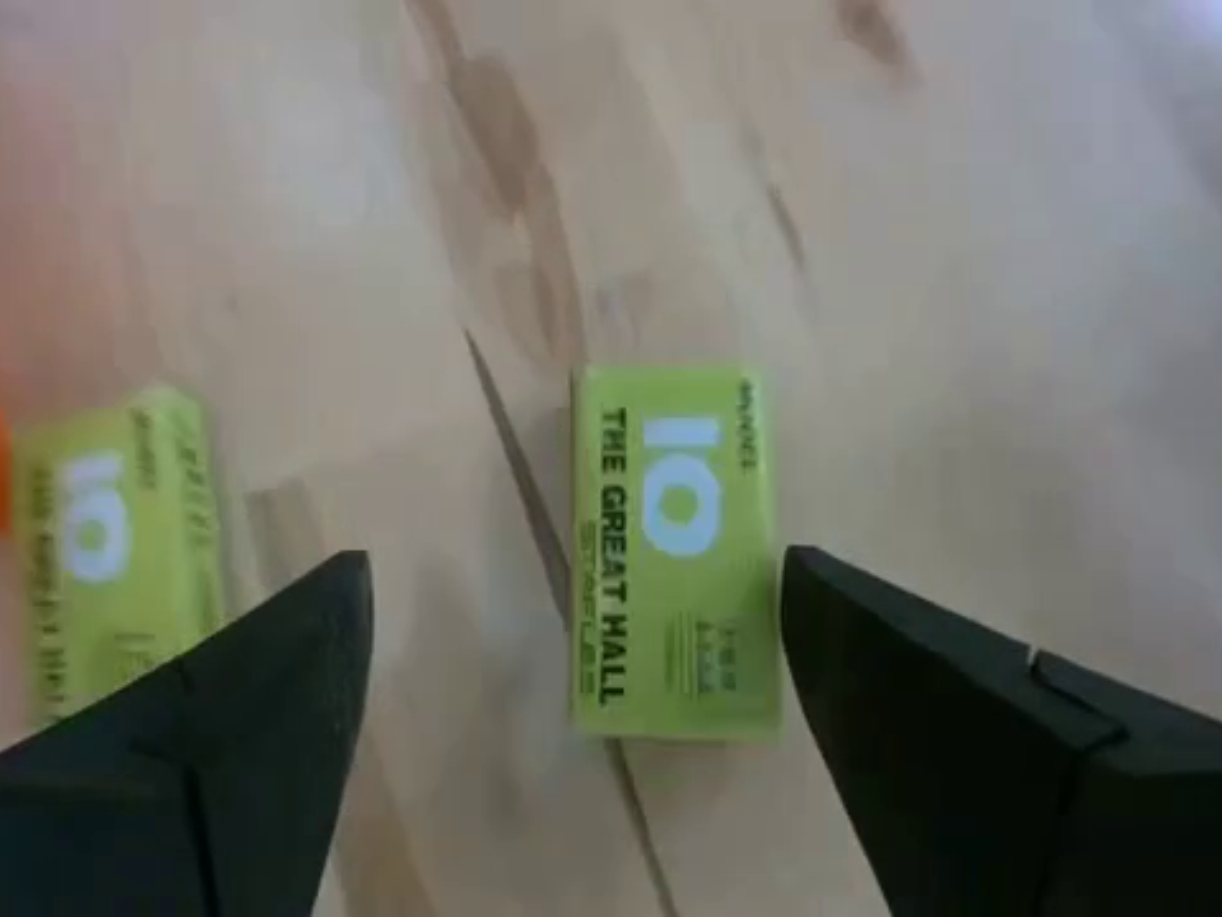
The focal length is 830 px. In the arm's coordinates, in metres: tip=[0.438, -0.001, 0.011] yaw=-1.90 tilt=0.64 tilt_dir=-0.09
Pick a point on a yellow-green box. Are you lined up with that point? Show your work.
Yellow-green box: at (670, 551)
Going straight down, the gripper lands at: (601, 601)
Error right in the picture ≈ 0.009 m
Error up in the picture ≈ 0.007 m
Picture right, in the arm's axes = (cos(yaw), sin(yaw)) = (cos(-1.90), sin(-1.90)) = (-0.323, -0.946)
Picture up, in the arm's axes = (-sin(yaw), cos(yaw)) = (0.946, -0.323)
Move = error right × picture right + error up × picture up = 0.009 × (-0.323, -0.946) + 0.007 × (0.946, -0.323) = (0.004, -0.011) m
Target = tip + move = (0.438, -0.001) + (0.004, -0.011) = (0.442, -0.012) m
Length of the move = √(0.004² + (-0.011)²) = 0.012 m
Lined up (within 0.02 m)? 0.012 < 0.02, so yes
